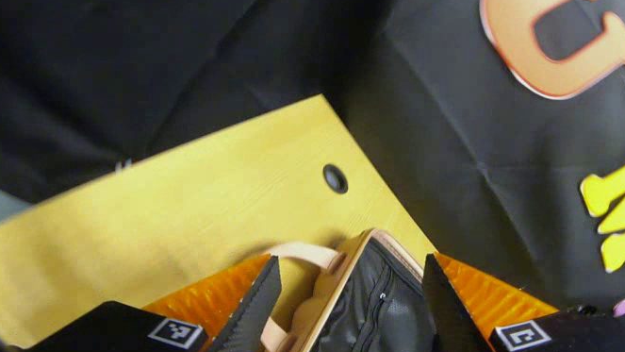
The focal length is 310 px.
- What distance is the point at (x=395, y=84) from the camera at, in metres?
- approx. 0.45 metres
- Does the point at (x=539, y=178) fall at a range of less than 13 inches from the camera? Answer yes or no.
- no
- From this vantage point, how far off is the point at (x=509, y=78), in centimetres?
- approx. 38 centimetres
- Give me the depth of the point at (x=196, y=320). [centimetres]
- approx. 9 centimetres
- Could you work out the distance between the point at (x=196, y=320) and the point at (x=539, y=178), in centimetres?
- approx. 56 centimetres
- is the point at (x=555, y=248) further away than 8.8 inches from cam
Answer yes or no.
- yes
